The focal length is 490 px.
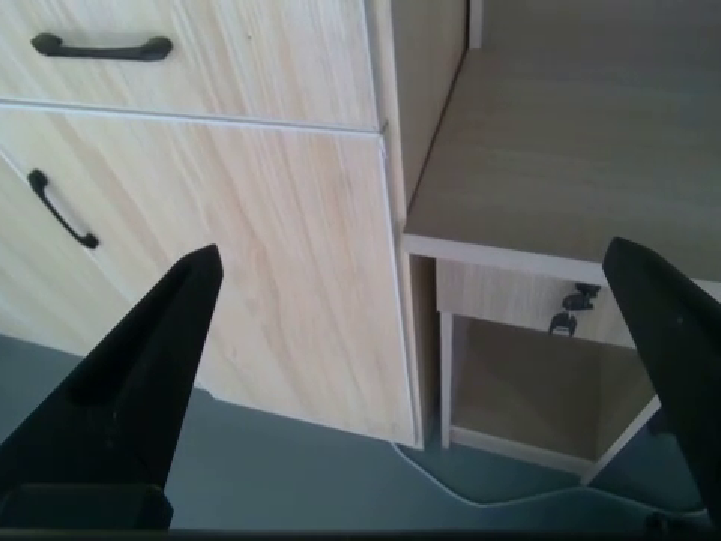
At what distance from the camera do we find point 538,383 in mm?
955

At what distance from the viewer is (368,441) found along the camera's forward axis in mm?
1041

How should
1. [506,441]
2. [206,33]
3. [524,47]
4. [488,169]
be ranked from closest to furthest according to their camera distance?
[206,33], [488,169], [524,47], [506,441]

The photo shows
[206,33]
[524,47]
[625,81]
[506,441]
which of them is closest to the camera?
[206,33]

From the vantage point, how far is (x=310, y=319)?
64.0 cm

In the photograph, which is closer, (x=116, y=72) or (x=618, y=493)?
(x=116, y=72)

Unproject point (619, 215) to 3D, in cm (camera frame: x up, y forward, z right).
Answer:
(5.0, 44.5, 23.6)

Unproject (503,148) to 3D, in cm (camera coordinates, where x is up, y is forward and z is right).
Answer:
(12.8, 51.8, 15.1)

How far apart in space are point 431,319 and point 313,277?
18.8 cm

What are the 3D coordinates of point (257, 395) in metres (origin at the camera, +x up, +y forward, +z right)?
(-0.241, 0.936, -0.197)

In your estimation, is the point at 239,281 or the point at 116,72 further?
the point at 239,281

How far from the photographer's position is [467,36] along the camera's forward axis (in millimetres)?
634

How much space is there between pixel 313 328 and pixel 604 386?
1.881ft

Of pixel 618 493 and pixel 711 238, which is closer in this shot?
pixel 711 238

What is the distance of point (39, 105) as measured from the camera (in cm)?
46.2

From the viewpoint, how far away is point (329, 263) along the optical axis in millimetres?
530

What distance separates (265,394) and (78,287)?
1.198 feet

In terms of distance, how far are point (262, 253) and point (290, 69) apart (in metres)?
0.24

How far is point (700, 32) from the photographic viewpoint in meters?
0.61

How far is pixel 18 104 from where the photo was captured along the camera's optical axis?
1.533 ft

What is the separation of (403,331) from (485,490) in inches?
21.43

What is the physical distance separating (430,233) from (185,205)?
0.26 meters

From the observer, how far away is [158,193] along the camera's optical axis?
0.51 metres
